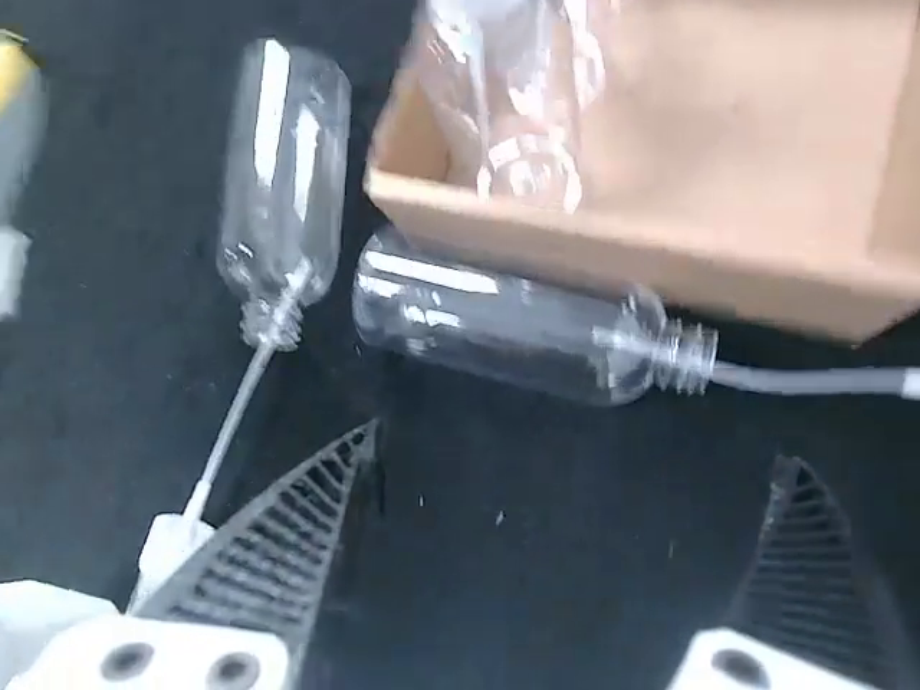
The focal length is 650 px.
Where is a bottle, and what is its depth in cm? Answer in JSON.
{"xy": [519, 331], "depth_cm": 21.4}
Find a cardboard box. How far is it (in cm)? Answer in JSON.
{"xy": [752, 132], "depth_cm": 22.8}
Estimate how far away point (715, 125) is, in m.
0.233
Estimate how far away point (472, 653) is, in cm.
21.7
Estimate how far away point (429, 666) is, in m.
0.220
